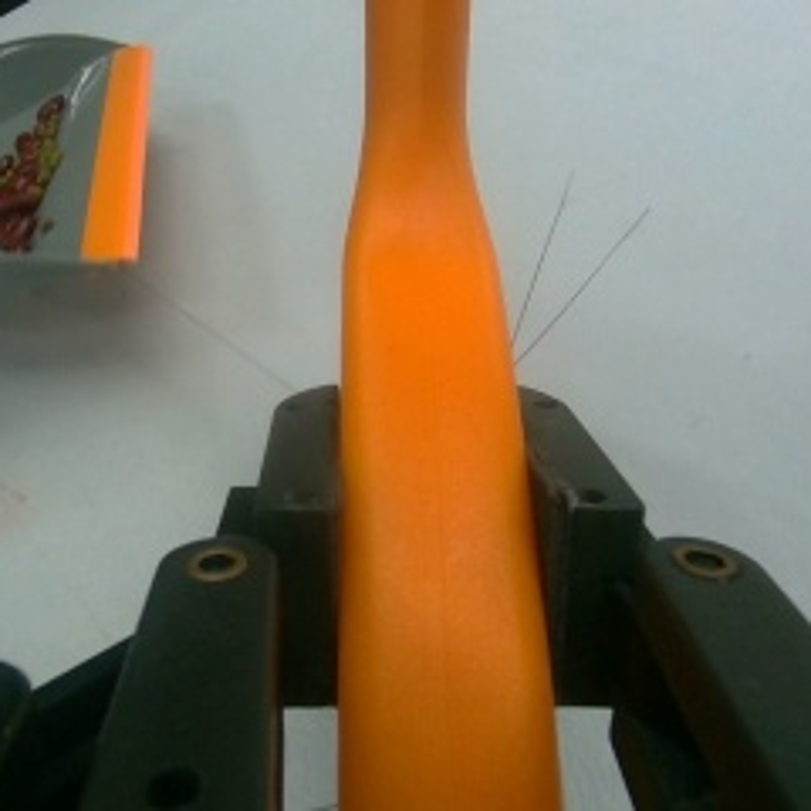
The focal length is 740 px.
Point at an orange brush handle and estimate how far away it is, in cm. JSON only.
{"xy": [444, 684], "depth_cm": 7.4}
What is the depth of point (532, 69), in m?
0.33
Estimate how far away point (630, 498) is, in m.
0.08
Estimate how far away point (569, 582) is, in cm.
7.7
